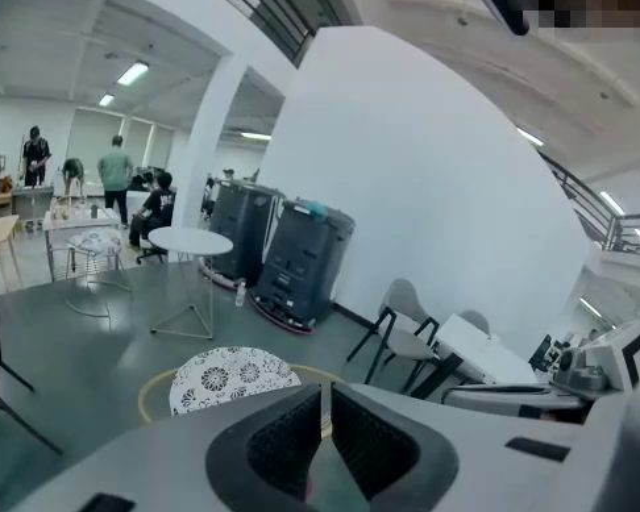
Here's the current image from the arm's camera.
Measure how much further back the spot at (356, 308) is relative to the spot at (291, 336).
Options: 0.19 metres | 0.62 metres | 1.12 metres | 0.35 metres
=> 0.62 metres
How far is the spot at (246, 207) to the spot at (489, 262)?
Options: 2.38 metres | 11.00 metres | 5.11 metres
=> 2.38 metres
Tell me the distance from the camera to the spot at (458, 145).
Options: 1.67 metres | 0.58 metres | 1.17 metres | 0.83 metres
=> 1.67 metres
